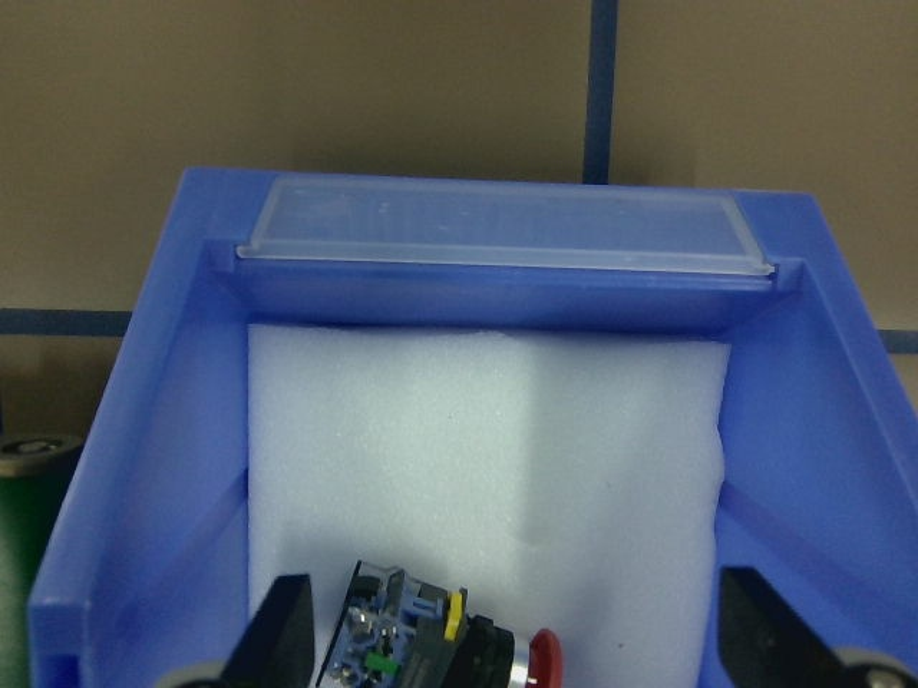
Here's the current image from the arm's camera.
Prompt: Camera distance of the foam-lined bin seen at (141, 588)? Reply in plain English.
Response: Somewhere near 154 millimetres.

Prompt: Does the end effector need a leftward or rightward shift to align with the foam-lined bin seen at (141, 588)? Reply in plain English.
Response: Looks like left.

